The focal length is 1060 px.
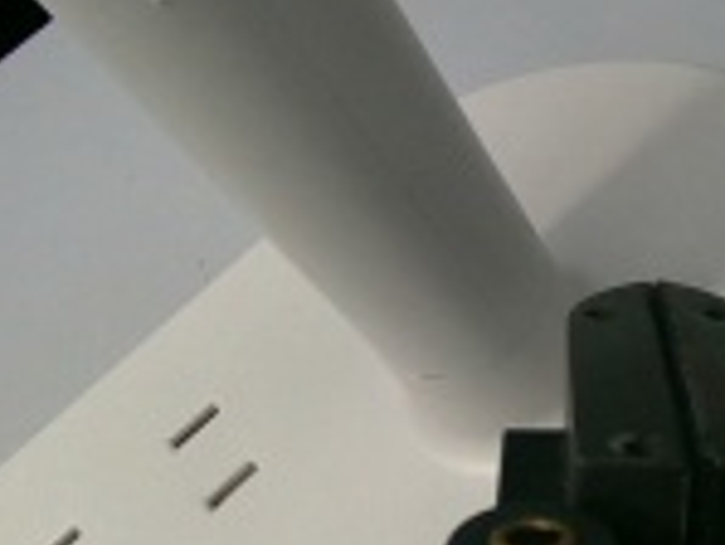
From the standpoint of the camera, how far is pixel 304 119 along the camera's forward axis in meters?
0.087

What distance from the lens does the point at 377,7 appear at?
87 millimetres

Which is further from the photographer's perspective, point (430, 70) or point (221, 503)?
point (221, 503)

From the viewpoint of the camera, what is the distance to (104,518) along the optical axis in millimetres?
152

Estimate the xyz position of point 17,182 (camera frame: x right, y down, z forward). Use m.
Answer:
(-0.081, -0.021, 0.270)

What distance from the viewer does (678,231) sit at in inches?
5.22

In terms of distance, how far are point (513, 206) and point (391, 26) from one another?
0.091 ft

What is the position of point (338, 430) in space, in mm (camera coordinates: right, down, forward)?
(-3, 21, 141)

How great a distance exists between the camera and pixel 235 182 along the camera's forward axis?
3.72 inches

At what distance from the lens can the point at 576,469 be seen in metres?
0.073

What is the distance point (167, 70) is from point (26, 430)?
0.152m

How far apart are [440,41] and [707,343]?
6.01 inches

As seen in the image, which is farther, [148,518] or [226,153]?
[148,518]

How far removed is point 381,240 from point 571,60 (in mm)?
120

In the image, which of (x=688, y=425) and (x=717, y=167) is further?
(x=717, y=167)

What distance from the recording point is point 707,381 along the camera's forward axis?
0.080 meters

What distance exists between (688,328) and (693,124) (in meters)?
0.061

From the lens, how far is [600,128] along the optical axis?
0.149 metres

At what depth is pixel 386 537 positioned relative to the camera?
12.9 cm

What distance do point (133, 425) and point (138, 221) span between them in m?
0.088

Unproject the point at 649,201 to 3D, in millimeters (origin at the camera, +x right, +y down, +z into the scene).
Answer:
(38, -9, 137)
